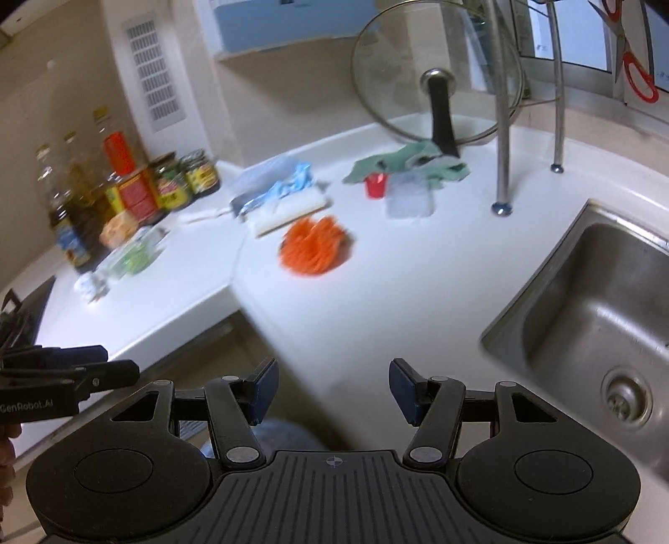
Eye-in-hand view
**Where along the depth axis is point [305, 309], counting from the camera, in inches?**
~11.6 inches

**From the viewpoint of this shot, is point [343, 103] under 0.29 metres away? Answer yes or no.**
no

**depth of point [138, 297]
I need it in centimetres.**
~38.3 centimetres

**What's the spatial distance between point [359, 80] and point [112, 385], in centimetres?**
~64.5 centimetres

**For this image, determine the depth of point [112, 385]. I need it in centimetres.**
~16.6 centimetres

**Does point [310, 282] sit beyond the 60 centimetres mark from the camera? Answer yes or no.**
no

